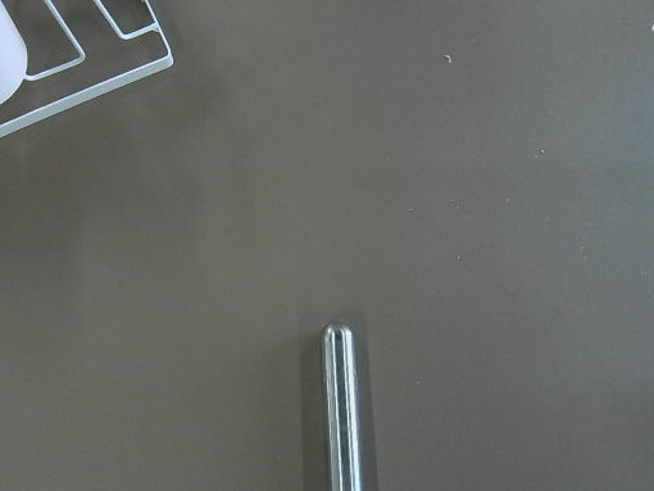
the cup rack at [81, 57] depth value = 426 millimetres
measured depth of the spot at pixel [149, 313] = 410 millimetres
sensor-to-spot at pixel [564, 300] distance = 447 millimetres
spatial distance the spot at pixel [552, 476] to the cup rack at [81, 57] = 451 millimetres
